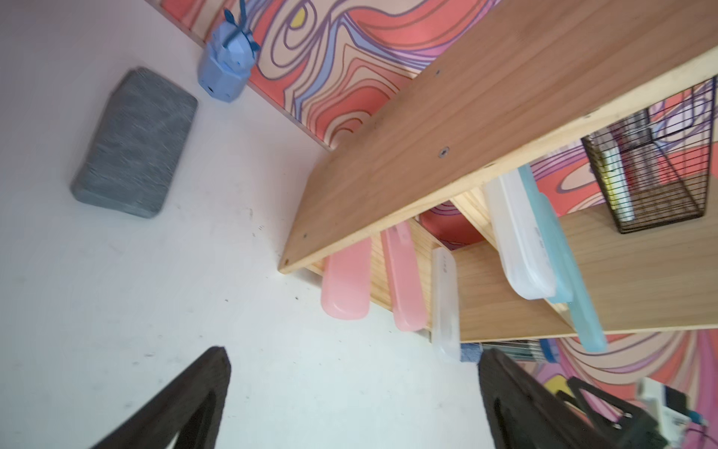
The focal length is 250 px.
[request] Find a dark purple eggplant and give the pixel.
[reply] This image doesn't seem to have a dark purple eggplant in it.
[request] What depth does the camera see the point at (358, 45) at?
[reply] Approx. 40.9 centimetres.
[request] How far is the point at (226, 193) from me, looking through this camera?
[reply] Approx. 34.9 centimetres.
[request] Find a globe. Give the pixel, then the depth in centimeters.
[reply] I can't find the globe in this picture.
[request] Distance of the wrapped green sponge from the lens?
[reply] I can't spot any wrapped green sponge.
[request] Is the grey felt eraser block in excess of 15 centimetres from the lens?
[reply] Yes.
